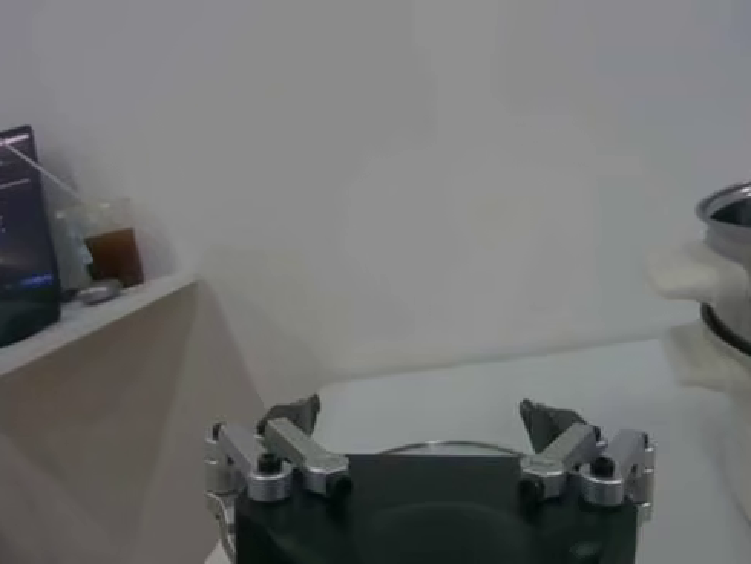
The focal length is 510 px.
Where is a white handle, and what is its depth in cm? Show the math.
Pixel: (691, 275)
Endpoints: (649, 265), (748, 278)
Span in the image = √((748 - 649)² + (278 - 265)²) = 100 px
Real span ≈ 5.7 cm
Distance = focal length · real span / span in the image = 510 · 5.7 / 100 = 29.1 cm
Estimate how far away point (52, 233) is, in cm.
74.7
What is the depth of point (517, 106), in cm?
62.3
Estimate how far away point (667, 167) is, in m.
0.607
